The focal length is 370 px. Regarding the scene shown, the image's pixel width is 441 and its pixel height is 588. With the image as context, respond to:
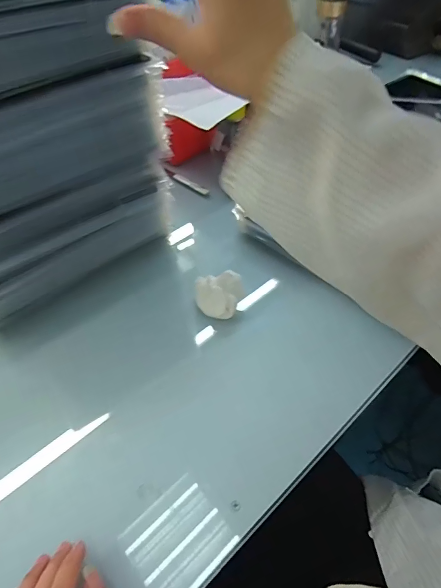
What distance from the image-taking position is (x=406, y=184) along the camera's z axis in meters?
0.242

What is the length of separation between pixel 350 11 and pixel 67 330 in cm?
125.3

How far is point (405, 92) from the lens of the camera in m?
0.845

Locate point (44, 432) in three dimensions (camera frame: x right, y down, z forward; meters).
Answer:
(-0.252, 0.198, 0.531)

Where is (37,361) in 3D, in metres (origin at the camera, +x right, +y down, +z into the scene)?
(-0.247, 0.090, 0.502)

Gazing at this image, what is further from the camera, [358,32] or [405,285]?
[358,32]

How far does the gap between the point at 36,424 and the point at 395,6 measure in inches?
52.32

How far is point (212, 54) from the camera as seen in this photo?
0.796 ft

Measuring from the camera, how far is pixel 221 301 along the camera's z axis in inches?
17.35

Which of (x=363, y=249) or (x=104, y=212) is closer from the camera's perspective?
(x=363, y=249)

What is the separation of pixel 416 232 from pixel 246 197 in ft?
0.405

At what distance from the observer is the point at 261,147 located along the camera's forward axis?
0.259 m

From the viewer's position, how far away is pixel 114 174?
430 millimetres

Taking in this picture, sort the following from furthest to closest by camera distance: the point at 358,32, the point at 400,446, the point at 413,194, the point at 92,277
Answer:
1. the point at 358,32
2. the point at 400,446
3. the point at 92,277
4. the point at 413,194

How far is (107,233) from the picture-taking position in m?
0.463

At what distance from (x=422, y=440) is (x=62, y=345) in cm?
65.8

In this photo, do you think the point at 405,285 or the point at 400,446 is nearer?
the point at 405,285

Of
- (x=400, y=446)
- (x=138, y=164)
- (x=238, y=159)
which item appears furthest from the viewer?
(x=400, y=446)

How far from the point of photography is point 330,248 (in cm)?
28.8

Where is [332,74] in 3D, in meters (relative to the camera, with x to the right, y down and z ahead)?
(0.069, -0.135, 0.228)

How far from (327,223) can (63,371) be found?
0.425 metres

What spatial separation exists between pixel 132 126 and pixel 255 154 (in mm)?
209

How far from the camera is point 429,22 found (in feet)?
3.307
